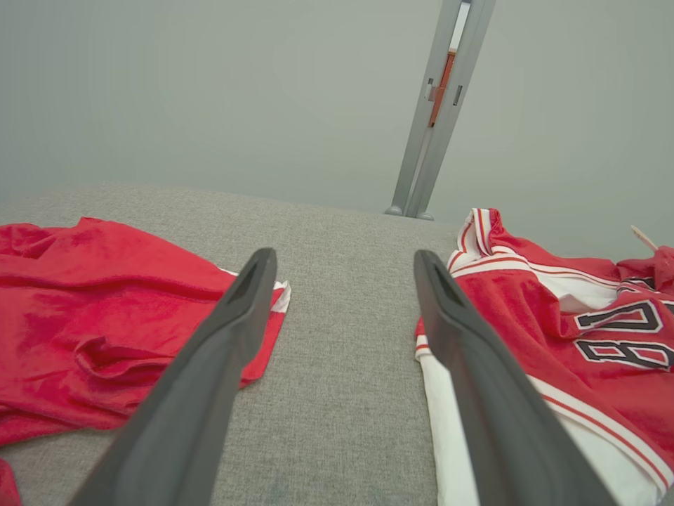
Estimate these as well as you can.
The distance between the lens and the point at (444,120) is 65.1 cm.
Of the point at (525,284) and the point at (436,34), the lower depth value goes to the point at (525,284).
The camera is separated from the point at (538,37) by 57.0 cm.
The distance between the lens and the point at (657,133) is 65.6 cm.
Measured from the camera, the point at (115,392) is 16.6 cm away.
